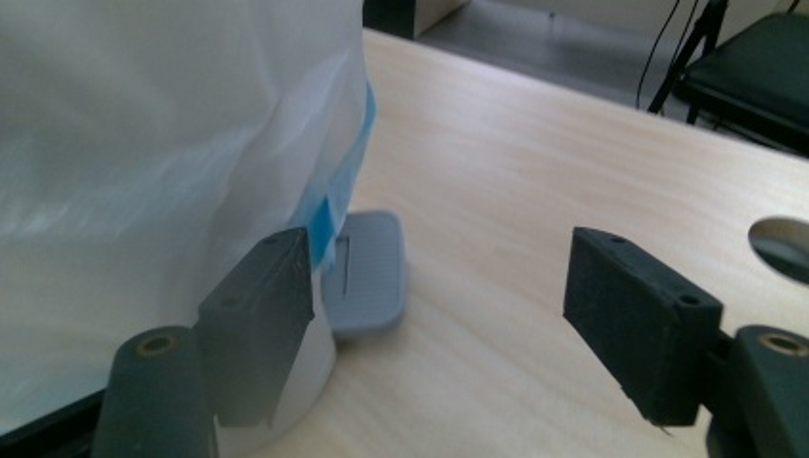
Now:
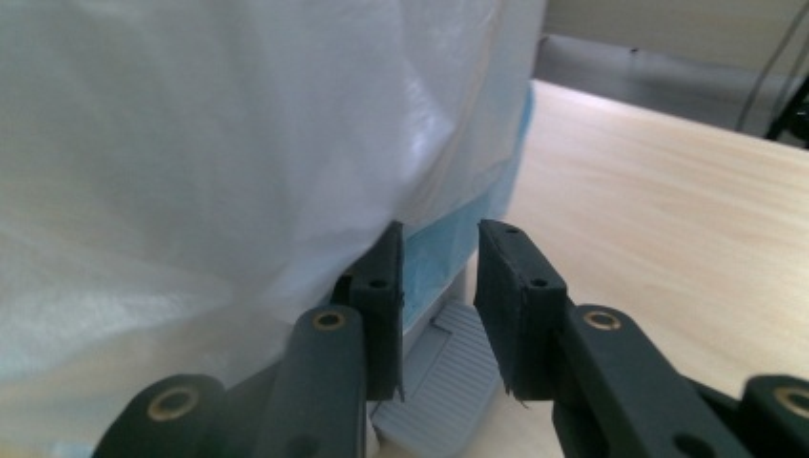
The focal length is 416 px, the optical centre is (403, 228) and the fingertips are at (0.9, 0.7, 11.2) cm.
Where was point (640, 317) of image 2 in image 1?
[486, 280]
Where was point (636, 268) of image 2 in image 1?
[489, 233]
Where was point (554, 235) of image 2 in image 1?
[418, 206]
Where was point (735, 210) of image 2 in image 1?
[585, 173]
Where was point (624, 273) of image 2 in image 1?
[478, 239]
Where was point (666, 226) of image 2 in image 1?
[523, 191]
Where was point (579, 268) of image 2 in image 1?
[436, 236]
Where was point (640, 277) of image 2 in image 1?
[491, 242]
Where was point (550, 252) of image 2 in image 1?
[412, 223]
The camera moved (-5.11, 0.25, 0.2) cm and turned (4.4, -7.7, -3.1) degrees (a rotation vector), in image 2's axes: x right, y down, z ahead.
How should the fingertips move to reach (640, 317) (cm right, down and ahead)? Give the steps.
In image 1: (486, 280)
Lens distortion: small
Without the rotation = (486, 280) rotated by (-4.4, 7.7, 3.1) degrees = (544, 322)
Disparity in x = 544 - 640 = -96 px
Pixels from centre = 544 - 403 = 141 px
Depth = (focal length · move right - pixels from centre · move ahead) / disparity = (416 · (-5.11) - 141 · 0.2) / (-96) = (-2125.76 - 28.2) / (-96) = -2153.96 / (-96) = 22.4 cm
Right of the camera = (x - centre x) · depth / focal length = (640 - 403) · 22.4 / 416 = 12.8 cm
Down from the camera = (y - centre y) · depth / focal length = (317 - 228) · 22.4 / 416 = 4.8 cm
From the fingertips = (right, down, depth) - fingertips = (12.8, 4.8, 22.4) - (0.9, 0.7, 11.2) = (11.9, 4.1, 11.2) cm
If I closed now, would that point be between the fingertips? no
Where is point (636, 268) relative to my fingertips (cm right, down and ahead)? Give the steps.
In image 1: (489, 233)
Lens distortion: small
Without the rotation = (489, 233) rotated by (-4.4, 7.7, 3.1) degrees = (549, 272)
Disparity in x = 549 - 636 = -87 px
Pixels from centre = 549 - 403 = 146 px
Depth = (focal length · move right - pixels from centre · move ahead) / disparity = (416 · (-5.11) - 146 · 0.2) / (-87) = (-2125.76 - 29.2) / (-87) = -2154.96 / (-87) = 24.8 cm
Right of the camera = (x - centre x) · depth / focal length = (636 - 403) · 24.8 / 416 = 13.9 cm
Down from the camera = (y - centre y) · depth / focal length = (268 - 228) · 24.8 / 416 = 2.4 cm
From the fingertips = (right, down, depth) - fingertips = (13.9, 2.4, 24.8) - (0.9, 0.7, 11.2) = (13.0, 1.7, 13.6) cm
If I closed now, would that point be between the fingertips? no
